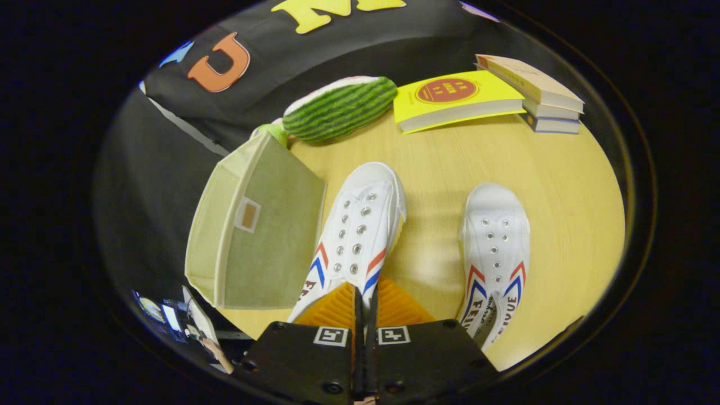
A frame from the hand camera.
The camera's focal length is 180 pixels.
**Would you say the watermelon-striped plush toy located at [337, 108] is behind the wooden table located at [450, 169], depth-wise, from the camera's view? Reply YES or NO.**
YES

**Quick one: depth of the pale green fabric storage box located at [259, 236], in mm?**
186 millimeters

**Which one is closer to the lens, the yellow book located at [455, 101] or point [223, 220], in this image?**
The yellow book located at [455, 101]

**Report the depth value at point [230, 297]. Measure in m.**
0.123 meters

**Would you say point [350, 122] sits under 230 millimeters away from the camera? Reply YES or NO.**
NO

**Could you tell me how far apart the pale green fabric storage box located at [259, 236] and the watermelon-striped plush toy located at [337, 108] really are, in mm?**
305 millimeters

